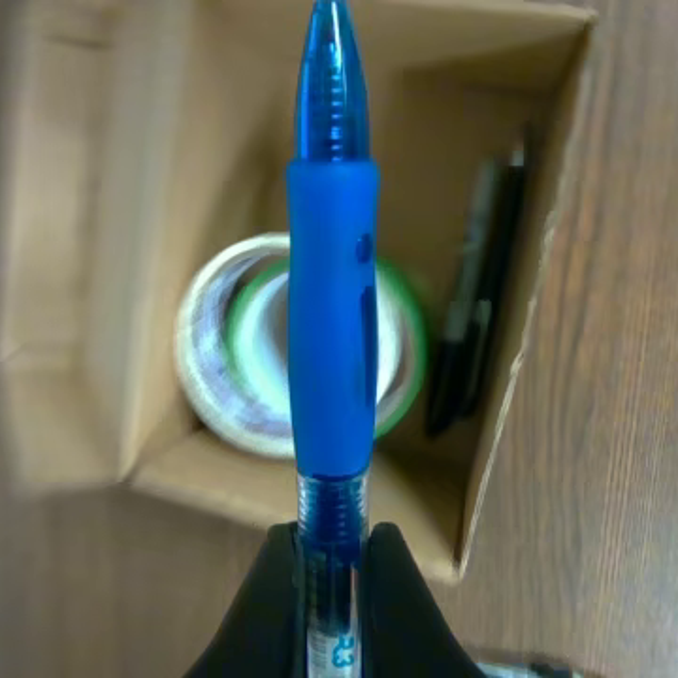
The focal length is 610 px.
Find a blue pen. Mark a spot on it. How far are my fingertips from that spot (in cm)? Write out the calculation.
Where the fingertips would meet: pixel (337, 557), depth ≈ 9.5 cm
Blue pen: pixel (332, 168), depth ≈ 7.3 cm
Ahead = object depth − fingertip depth = 7.3 − 9.5 = -2.2 cm
Right of the fingertips ≈ 0.0 cm
Down from the fingertips ≈ -5.4 cm
Distance = √(ahead² + right² + down²) = √((-2.2)² + 0.0² + (-5.4)²) = 5.8 cm
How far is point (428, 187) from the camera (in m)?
0.296
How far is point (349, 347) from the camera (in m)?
0.078
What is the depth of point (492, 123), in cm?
28.3
